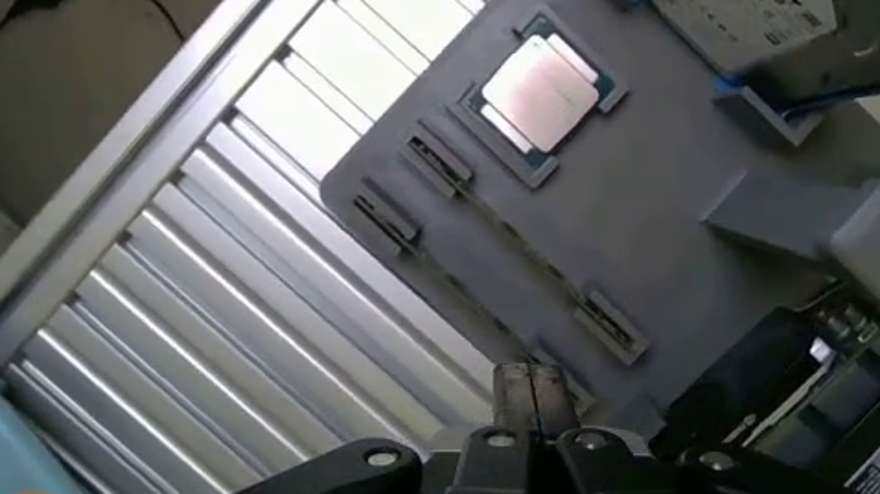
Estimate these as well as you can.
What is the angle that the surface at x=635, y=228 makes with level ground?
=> 0 degrees
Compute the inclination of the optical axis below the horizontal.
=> 82 degrees
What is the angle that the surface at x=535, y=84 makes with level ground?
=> 1 degree
